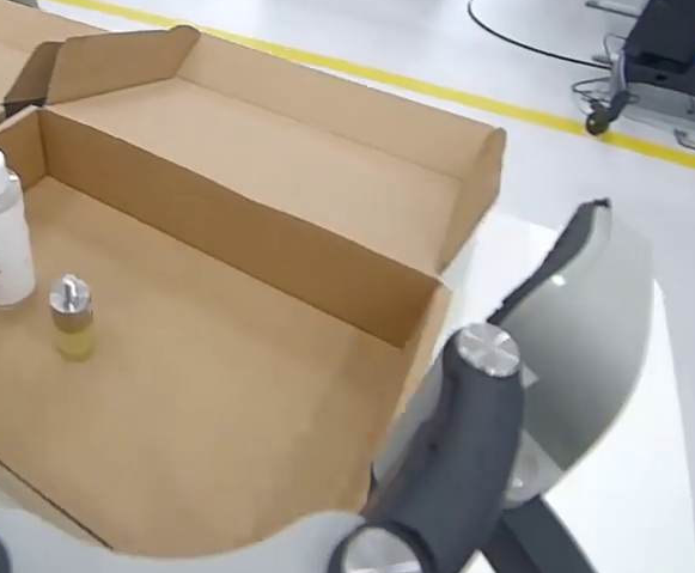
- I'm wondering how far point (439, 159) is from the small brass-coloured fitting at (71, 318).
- 36.5 cm
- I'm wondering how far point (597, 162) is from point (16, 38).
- 163.8 cm
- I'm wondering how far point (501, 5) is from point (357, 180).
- 247.4 cm
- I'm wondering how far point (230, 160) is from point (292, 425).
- 19.0 cm
